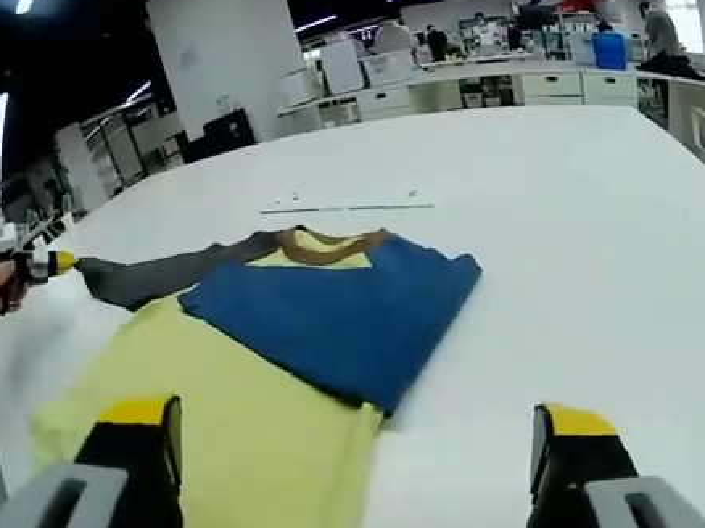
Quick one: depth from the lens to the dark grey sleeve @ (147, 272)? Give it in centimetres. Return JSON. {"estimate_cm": 46.5}
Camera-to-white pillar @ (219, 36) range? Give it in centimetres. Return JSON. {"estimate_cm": 220.9}
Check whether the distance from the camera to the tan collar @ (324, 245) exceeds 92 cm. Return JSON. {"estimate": false}
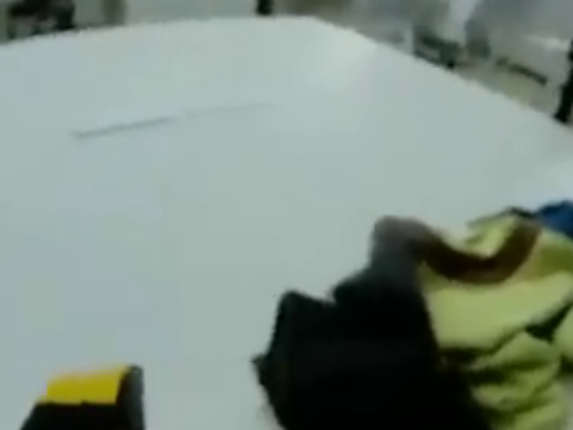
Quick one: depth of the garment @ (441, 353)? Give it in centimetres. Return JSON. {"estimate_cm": 18.9}
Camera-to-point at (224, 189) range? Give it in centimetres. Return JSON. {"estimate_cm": 39.0}
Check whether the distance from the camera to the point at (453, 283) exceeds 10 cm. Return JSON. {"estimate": true}
